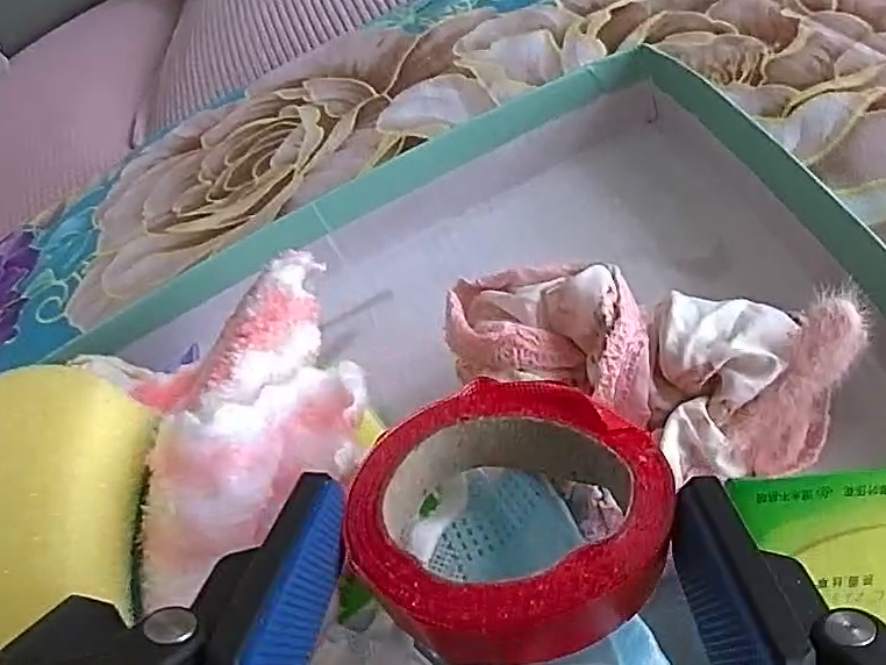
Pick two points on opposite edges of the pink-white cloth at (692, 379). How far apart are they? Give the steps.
Actual span: about 8.6 cm
Edge pixels: (451, 350), (829, 396)
Span in pixels = sqrt((829 - 451)^2 + (396 - 350)^2) = 381 px
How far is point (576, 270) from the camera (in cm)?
17.0
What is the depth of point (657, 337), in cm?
15.3
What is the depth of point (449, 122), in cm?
29.2
